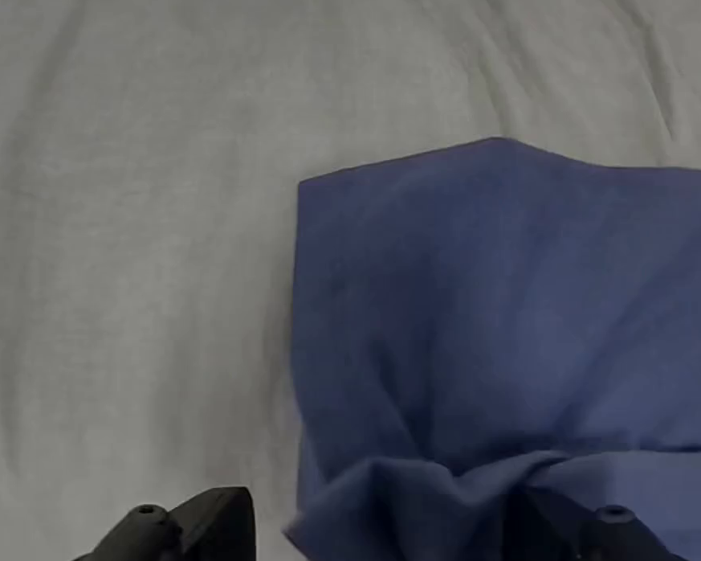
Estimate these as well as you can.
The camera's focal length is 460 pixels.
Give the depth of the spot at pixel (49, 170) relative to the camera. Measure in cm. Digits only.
19.4
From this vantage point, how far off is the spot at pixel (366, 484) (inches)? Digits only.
4.8
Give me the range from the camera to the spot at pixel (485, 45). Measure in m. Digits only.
0.221
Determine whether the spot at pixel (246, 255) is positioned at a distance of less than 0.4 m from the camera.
yep
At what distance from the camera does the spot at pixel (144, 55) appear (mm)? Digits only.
230
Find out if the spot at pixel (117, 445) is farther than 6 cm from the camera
yep
